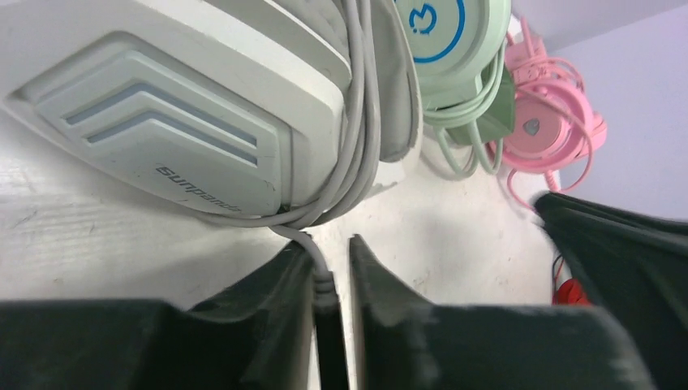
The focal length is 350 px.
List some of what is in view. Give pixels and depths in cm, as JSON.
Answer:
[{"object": "pink headphones", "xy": [544, 122], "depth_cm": 36.2}]

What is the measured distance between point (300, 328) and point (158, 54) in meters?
0.074

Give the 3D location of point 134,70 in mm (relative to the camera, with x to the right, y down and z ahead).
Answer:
(-46, -29, 77)

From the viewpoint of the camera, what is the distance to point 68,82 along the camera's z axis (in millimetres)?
81

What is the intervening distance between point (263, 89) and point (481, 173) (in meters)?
0.363

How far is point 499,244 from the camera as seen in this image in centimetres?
41.5

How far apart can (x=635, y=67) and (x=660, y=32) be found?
0.061 metres

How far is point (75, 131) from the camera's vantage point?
0.092 meters

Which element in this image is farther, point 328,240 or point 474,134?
point 474,134

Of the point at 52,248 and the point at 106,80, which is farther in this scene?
the point at 52,248

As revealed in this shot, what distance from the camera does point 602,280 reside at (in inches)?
5.57

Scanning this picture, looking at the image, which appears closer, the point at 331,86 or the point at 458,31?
the point at 331,86

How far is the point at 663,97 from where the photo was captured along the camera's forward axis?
605 mm

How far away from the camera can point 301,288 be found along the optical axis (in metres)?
0.094

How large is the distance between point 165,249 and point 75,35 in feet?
0.323

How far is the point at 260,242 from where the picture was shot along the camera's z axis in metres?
0.184

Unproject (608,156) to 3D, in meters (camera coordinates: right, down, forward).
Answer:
(0.508, -0.081, 0.660)

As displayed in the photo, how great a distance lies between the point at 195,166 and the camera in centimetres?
10.3
